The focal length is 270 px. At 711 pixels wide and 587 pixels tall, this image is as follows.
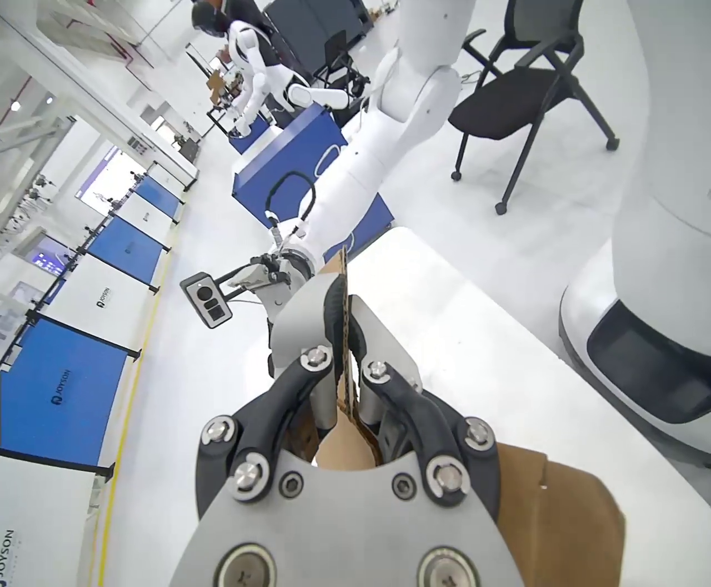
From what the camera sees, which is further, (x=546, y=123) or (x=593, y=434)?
(x=546, y=123)

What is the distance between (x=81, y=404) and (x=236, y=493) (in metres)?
3.448

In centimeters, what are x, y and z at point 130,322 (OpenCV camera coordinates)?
(-280.8, 28.9, 335.2)

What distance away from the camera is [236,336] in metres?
2.170

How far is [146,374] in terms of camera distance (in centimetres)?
273.0

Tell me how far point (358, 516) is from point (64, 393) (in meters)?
3.466

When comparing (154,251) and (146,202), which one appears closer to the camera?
(154,251)

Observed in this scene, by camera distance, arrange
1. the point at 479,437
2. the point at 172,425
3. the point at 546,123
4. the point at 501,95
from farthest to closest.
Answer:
the point at 172,425 → the point at 546,123 → the point at 501,95 → the point at 479,437

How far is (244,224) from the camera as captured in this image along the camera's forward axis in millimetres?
3348

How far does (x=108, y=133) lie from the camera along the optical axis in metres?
5.269

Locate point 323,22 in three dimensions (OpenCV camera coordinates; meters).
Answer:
(-0.399, -4.995, 4.469)

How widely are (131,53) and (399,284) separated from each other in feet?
29.460

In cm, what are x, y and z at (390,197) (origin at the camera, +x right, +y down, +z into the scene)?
(32.4, -74.8, 191.8)

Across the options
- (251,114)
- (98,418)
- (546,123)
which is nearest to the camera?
(546,123)

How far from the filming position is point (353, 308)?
0.392 ft

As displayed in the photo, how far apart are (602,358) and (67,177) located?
8.501 metres

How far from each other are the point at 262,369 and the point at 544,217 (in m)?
1.369

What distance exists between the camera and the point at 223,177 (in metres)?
5.459

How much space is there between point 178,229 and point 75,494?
4850 millimetres

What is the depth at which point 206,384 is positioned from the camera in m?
2.051

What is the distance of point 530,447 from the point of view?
0.337m

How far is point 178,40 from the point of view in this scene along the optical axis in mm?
5432

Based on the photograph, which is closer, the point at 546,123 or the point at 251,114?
the point at 546,123
